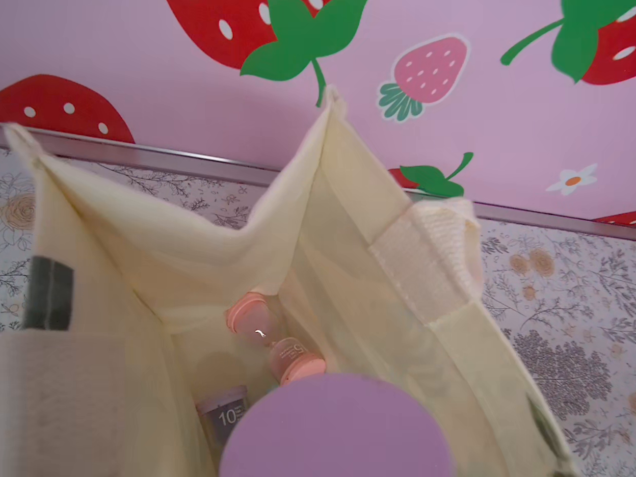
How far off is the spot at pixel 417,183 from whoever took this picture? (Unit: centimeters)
46.9
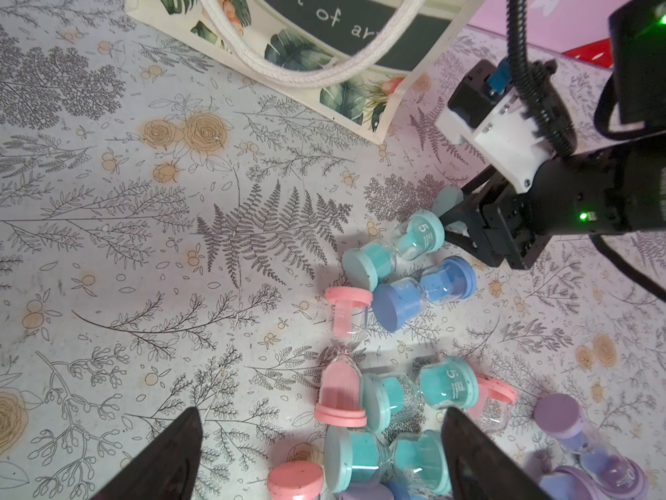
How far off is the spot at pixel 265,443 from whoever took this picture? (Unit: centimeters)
22.2
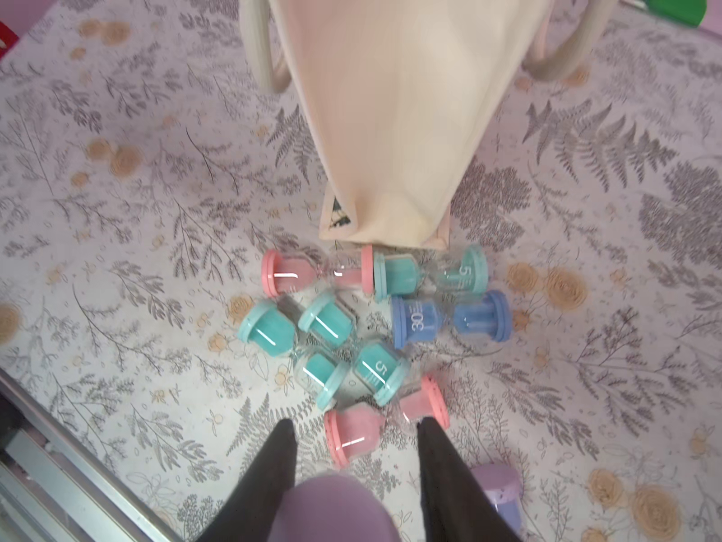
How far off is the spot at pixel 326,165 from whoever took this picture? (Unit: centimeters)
16.9
